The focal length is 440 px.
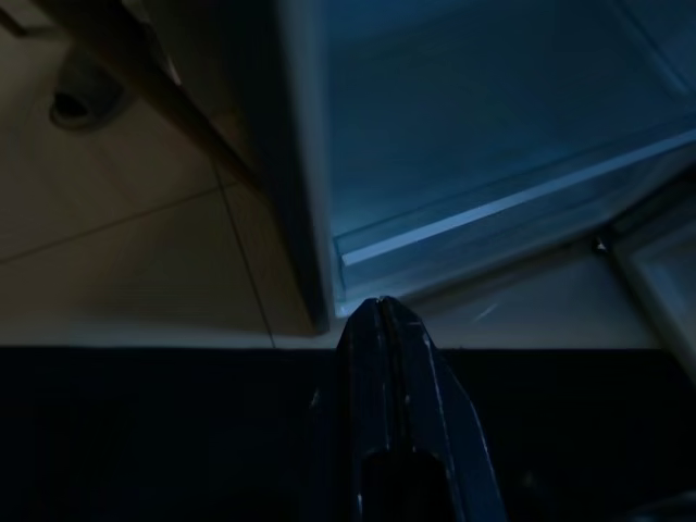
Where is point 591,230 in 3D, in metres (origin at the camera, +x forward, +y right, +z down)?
(0.714, 0.393, -0.054)

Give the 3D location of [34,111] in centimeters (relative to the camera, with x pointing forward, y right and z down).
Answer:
(83.9, -60.1, -29.0)

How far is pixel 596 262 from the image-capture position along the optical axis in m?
0.740

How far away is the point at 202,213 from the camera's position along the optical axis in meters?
0.780

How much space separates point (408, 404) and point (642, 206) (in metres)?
0.713

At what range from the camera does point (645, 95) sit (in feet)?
1.698

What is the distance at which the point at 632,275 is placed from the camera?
2.230 feet

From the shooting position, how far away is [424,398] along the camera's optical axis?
73 millimetres

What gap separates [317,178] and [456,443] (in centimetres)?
21.8

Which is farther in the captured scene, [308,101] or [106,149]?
[106,149]

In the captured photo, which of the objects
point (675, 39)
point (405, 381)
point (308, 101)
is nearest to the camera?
point (405, 381)

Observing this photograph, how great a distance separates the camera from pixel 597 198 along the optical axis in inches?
25.96

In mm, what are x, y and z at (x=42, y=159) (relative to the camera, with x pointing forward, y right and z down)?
(815, -567, -193)

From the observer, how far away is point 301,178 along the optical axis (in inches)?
10.26

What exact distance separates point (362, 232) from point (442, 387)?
0.363m

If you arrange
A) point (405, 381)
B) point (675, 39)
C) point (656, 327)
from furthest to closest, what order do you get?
point (656, 327), point (675, 39), point (405, 381)

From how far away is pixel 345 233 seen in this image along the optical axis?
0.434 m

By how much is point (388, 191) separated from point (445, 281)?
0.761 feet

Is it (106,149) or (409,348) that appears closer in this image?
(409,348)

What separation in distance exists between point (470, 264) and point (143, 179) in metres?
0.597

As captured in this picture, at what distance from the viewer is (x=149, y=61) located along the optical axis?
46.7cm

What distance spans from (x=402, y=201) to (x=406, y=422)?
1.312 feet
